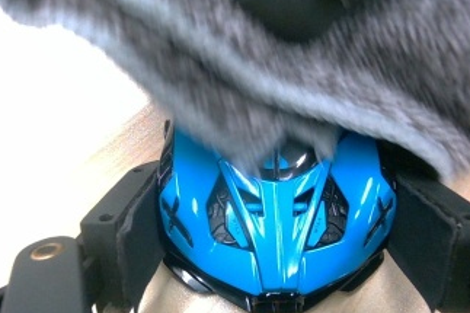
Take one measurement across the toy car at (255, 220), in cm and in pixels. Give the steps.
Real size: about 5.8 cm
Edges: (162, 217), (390, 226)
Size in pixels = sqrt((390 - 162)^2 + (226 - 217)^2) = 228 px
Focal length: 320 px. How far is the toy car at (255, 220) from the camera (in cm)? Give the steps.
Distance = focal length * real size / size in pixels = 320 * 5.8 / 228 = 8.1 cm
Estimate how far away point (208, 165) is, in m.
0.082
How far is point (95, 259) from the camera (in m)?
0.060
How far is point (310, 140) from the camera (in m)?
0.081
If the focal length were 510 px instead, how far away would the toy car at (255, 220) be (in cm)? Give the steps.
Distance = focal length * real size / size in pixels = 510 * 5.8 / 228 = 13.0 cm
